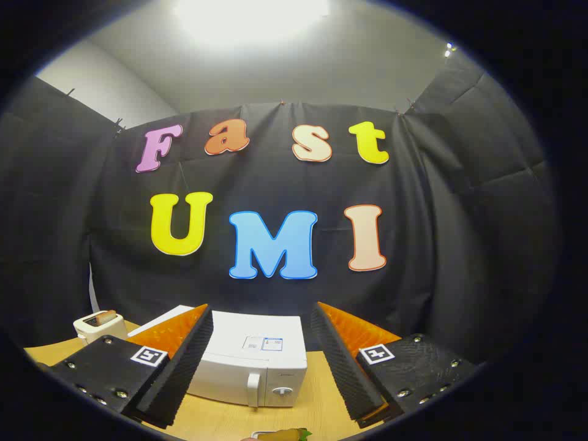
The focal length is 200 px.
Q1. What's the range from the camera to point x=358, y=131? A rough figure will do. Say it as you would aloud.
A1. eight hundred eighty millimetres

Q2. Give the range difference of point x=263, y=82 relative to point x=230, y=366. A rough figure will do. Say it as you would aloud.
A2. one thousand five hundred seventy-two millimetres

Q3. how far point x=319, y=113 from point x=230, y=366
A rough figure will do. Say it as you would aloud.
A3. one thousand one hundred eighty-two millimetres

Q4. Depth reading at point x=319, y=113? A rough figure will do. Say it as you would aloud.
A4. nine hundred seven millimetres

Q5. how far past point x=285, y=284 is point x=329, y=131, depth-wise
A rough figure will do. Say it as you would aloud.
A5. one hundred sixty-three millimetres

Q6. Camera-to-point x=370, y=168 range? A rough figure will do. Say it as you would aloud.
A6. eight hundred thirty millimetres

Q7. How far apart are point x=358, y=131 and point x=263, y=82 in real space, point to point? A rough figure will do. Say it as you would aloud.
A7. one thousand seven hundred ninety-four millimetres

